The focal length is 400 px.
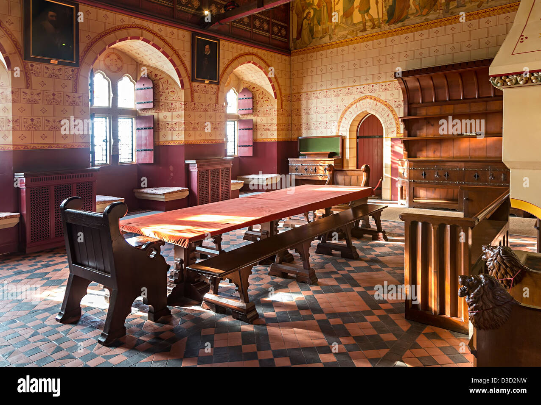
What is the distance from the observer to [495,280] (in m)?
2.13

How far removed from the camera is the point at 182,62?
9554 millimetres

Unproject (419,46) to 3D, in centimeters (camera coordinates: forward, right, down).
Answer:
(1050, 388, -407)

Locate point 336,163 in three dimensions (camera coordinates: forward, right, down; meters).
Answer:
(12.14, 1.98, -1.18)

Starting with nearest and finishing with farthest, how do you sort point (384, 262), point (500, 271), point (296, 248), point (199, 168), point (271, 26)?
point (500, 271) < point (296, 248) < point (384, 262) < point (199, 168) < point (271, 26)

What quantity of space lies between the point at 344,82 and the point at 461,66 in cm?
358

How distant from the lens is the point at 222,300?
4.03 metres

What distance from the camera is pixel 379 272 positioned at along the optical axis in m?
5.24

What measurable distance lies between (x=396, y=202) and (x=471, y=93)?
3293 mm

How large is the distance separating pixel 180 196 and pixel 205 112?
7.41 ft

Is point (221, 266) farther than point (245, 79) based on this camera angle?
No

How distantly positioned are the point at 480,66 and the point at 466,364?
7.77 metres

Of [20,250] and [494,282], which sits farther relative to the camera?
[20,250]

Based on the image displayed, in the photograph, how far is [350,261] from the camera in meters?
5.80

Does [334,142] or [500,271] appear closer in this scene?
[500,271]

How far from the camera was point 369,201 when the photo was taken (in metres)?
11.5

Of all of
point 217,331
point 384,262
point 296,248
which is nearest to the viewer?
point 217,331

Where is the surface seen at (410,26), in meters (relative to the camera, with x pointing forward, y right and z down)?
(10.56, 3.68, -4.62)

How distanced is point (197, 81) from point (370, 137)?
5.53 meters

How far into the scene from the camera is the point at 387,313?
394 cm

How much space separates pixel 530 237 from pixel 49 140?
8.58m

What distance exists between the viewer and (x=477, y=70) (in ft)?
29.7

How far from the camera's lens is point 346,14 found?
11.7m
